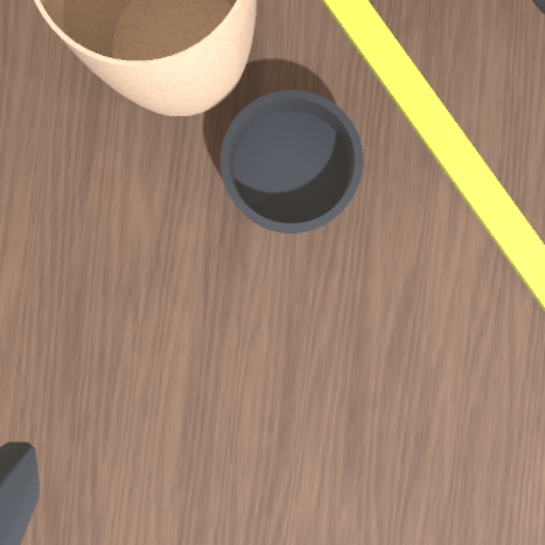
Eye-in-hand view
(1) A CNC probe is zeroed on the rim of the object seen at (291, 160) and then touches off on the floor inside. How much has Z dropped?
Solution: 0.6 inches
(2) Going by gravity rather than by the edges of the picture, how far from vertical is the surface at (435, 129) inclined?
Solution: 90°
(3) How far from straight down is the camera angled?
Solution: 3°
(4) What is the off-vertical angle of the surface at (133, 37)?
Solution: 90°
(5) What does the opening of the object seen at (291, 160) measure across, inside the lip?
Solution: 2.0 inches
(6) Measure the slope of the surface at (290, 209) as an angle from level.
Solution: 0°
